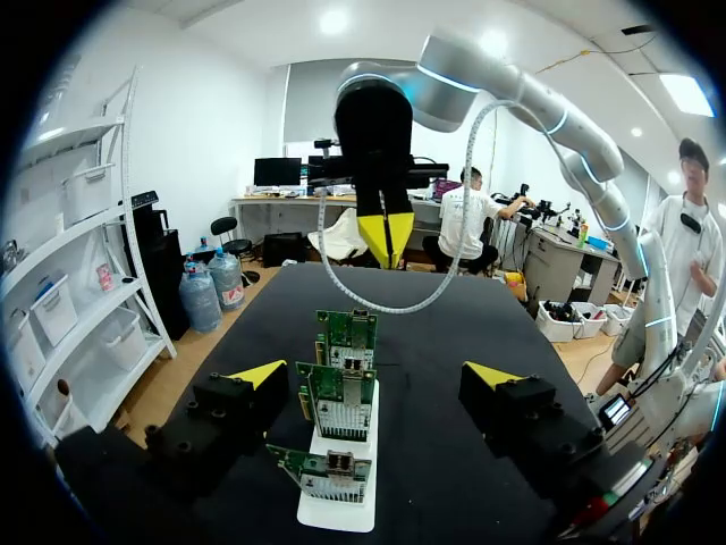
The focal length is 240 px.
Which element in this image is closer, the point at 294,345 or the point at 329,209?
the point at 294,345

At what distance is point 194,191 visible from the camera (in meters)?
1.646

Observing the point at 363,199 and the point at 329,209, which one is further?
the point at 329,209

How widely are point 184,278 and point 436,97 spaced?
1.739 metres

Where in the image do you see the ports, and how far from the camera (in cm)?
(338, 463), 9.8 cm

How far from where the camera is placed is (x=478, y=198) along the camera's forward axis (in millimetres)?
1791

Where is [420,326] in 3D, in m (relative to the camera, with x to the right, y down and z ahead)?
(0.094, 0.098, 0.470)

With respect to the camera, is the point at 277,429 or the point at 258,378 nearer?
the point at 258,378

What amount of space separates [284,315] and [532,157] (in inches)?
132.09

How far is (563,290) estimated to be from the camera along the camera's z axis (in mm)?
1583

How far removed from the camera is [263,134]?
255.5 centimetres

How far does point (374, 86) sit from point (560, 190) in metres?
3.523

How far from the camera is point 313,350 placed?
1.278ft

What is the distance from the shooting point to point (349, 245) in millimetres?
1919

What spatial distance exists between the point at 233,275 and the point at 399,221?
1778mm

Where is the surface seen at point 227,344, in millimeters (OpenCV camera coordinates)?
(-269, 123, 368)

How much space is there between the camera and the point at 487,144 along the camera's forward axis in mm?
2436

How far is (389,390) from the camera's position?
325 millimetres
